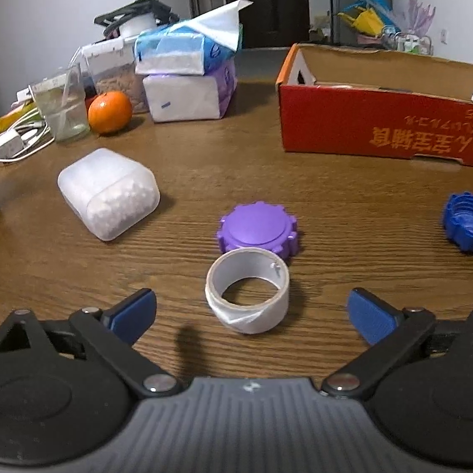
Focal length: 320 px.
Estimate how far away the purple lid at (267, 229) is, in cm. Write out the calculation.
Physical size ≈ 5.1 cm
Edges: (220, 224), (297, 233)
Apparent size = √((297 − 220)² + (233 − 224)²) = 78 px
Distance = focal length × physical size / apparent size = 320 × 5.1 / 78 = 20.9 cm
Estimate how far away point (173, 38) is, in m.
0.328
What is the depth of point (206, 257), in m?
0.213
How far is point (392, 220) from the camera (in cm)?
22.3
